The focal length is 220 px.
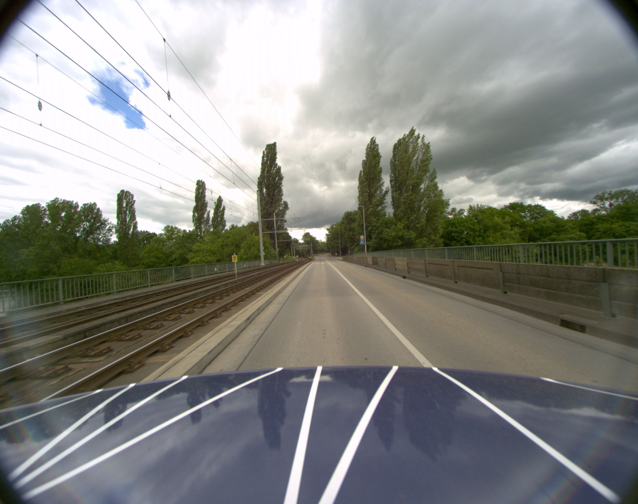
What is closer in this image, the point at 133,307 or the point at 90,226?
the point at 133,307

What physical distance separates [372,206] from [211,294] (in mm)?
44182

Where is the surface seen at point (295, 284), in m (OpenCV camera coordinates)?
(-1.37, 1.62, 12.12)

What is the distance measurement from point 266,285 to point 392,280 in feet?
21.3

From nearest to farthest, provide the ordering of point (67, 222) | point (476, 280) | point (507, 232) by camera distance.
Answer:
point (476, 280) → point (507, 232) → point (67, 222)

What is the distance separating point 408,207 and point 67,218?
88.6 meters

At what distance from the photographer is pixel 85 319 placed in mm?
6966

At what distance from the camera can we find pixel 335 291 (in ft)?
29.9

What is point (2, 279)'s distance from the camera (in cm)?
6591

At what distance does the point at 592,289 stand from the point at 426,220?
142 feet

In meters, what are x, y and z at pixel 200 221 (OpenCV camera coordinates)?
(-31.73, -8.71, 59.22)

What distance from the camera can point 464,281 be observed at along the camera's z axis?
734 centimetres

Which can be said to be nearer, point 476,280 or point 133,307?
point 476,280

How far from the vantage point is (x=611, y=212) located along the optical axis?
78.5 metres

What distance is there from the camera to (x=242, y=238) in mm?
47294

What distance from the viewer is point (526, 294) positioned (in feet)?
16.7

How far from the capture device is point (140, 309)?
745 cm

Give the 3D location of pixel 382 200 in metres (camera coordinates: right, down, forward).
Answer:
(13.53, -11.82, 49.09)

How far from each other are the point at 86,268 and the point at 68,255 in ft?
24.7

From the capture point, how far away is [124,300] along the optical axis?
30.7 ft

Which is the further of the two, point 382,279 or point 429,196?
point 429,196

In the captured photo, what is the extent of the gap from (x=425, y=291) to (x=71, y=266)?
3099 inches

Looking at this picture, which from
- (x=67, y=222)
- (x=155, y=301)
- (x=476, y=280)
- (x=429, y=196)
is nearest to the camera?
(x=476, y=280)
